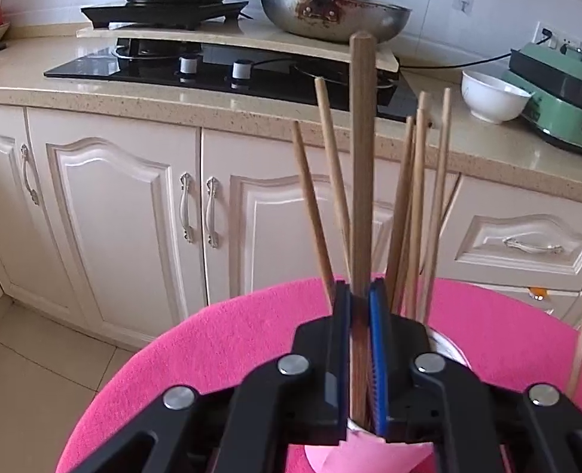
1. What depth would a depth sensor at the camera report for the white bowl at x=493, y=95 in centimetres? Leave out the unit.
58.6
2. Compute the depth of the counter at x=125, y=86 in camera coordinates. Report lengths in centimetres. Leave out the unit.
55.0
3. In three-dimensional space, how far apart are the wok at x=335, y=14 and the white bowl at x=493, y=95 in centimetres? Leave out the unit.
33.8
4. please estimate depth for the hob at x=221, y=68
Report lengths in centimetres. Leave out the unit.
63.6
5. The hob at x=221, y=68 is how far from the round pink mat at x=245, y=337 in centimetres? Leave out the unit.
52.2
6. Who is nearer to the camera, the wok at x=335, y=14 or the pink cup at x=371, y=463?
pink cup
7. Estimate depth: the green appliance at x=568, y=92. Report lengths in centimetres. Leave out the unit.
53.2
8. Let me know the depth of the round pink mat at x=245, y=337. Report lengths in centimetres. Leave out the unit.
31.2
